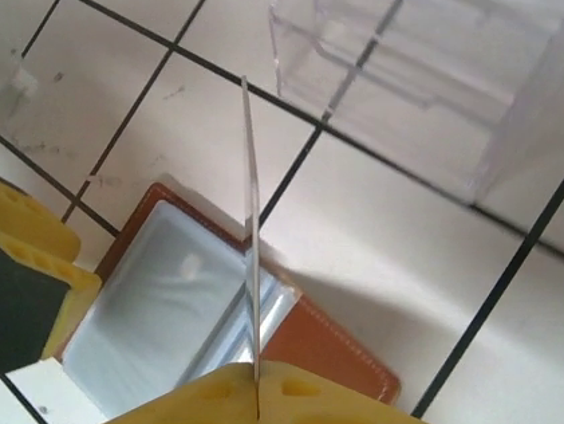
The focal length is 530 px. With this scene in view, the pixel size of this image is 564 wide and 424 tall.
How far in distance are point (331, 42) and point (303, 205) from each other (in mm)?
81

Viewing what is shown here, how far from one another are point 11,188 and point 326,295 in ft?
0.500

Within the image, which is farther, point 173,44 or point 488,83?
point 173,44

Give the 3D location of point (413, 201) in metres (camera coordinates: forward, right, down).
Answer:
(0.227, 0.055, -0.004)

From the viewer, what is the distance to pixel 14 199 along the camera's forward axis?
0.237 metres

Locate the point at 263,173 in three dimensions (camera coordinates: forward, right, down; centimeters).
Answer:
(25.2, -0.9, -1.8)

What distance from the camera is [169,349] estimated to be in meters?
0.233

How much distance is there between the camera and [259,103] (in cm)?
26.1

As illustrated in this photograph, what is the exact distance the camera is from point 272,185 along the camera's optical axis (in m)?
0.249

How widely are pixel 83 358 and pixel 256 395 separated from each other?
0.197m

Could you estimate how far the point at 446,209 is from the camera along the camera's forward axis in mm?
222

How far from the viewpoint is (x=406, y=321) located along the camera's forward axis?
21.9 centimetres

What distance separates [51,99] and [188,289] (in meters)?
0.157

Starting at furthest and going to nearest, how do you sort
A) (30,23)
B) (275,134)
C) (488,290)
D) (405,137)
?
(30,23) → (275,134) → (405,137) → (488,290)

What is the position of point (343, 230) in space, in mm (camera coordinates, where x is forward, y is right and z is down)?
(235, 27, 8)

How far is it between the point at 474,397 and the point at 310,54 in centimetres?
16.6

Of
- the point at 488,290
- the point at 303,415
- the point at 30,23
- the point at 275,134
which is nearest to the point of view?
the point at 303,415

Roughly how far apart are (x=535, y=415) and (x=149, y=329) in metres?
0.158

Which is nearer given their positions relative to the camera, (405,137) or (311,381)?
(311,381)

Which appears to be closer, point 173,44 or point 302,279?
point 302,279

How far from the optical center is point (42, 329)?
199mm

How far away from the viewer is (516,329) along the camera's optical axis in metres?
0.206

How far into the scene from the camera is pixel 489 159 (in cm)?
22.1
